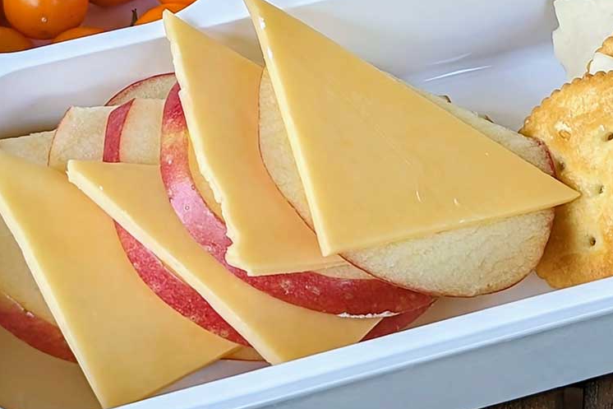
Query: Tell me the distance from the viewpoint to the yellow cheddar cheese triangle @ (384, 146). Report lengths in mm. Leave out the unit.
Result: 377
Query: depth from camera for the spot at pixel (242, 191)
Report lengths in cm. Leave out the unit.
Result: 37.0
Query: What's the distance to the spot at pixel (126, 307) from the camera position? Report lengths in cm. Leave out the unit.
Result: 37.1
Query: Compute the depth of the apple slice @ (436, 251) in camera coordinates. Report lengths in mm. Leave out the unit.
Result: 372
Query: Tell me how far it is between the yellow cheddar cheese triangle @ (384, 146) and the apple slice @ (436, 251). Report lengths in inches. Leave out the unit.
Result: 1.0
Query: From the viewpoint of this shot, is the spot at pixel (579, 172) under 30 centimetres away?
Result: no
